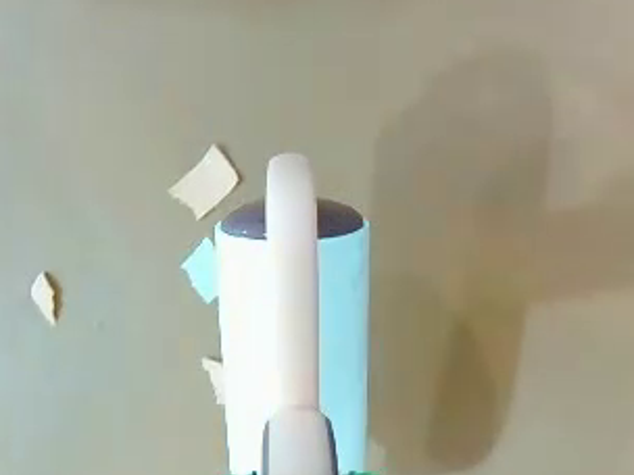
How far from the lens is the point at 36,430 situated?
397 mm

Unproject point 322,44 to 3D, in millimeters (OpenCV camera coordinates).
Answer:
(2, -72, 277)

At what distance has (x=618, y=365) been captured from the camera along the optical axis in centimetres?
22.3

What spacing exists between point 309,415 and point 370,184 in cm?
11.4

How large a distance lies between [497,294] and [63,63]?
24.3 cm

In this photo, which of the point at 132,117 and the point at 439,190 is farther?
the point at 132,117

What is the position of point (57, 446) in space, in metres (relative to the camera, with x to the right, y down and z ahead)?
(-0.144, 0.112, 0.388)

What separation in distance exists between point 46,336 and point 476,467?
0.790 ft

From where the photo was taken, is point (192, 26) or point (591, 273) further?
point (192, 26)

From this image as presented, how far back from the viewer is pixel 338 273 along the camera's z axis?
201 mm

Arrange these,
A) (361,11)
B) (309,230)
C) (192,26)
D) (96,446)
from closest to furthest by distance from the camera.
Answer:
(309,230)
(361,11)
(192,26)
(96,446)

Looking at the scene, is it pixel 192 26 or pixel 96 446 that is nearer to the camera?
pixel 192 26

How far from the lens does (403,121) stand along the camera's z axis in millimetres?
260

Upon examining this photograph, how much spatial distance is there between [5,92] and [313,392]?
294mm

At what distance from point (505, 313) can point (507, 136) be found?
0.191ft

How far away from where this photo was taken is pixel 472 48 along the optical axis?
244 millimetres

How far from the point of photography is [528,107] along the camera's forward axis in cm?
23.5

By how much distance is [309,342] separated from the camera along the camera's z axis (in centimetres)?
18.7

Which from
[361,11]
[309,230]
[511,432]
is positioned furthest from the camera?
[361,11]

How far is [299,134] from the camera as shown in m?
0.285

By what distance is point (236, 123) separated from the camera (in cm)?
30.2

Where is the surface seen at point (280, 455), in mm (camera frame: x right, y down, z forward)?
(-8, 47, 159)

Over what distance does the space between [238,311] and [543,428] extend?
0.365ft
